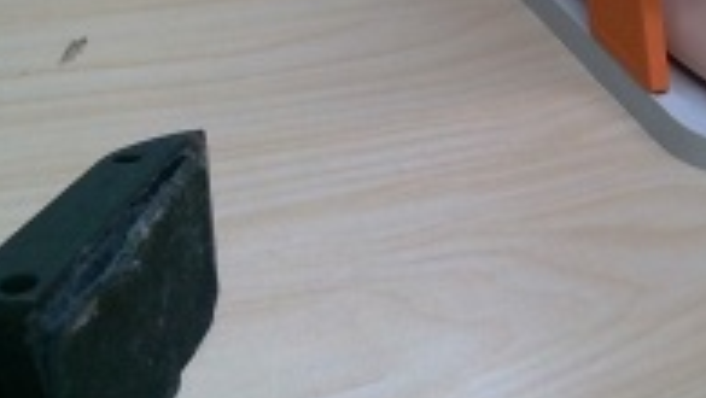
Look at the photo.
- Report the depth value at the surface at (400,9).
- 0.298 metres.
- Which is nearer in depth, the surface at (523,168) or the surface at (494,331)?
- The surface at (494,331).
- Guess how far the surface at (371,244) is from the lens.
- 0.213 metres.
